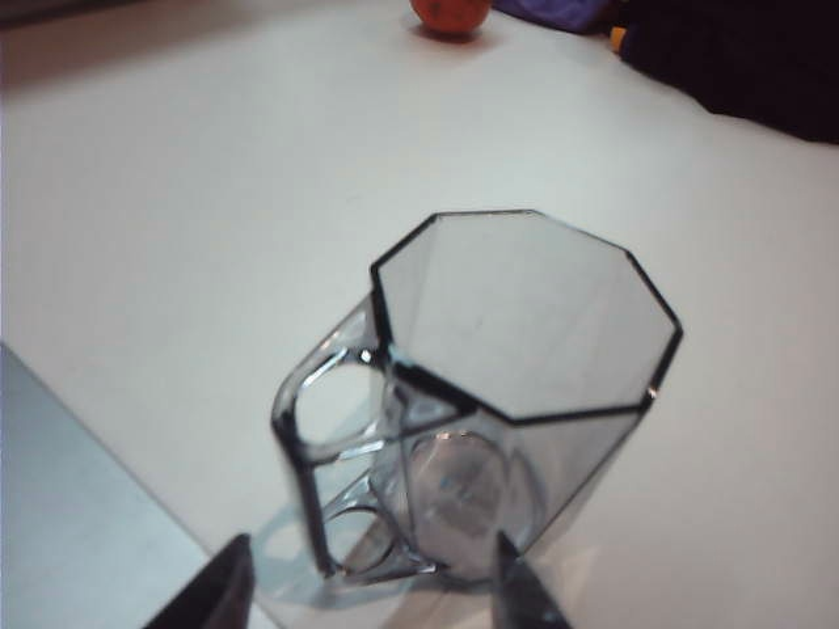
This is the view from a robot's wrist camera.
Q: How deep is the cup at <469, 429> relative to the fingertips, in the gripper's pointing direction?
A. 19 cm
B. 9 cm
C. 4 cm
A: C
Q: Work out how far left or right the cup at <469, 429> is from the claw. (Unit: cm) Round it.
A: Right by 2 cm
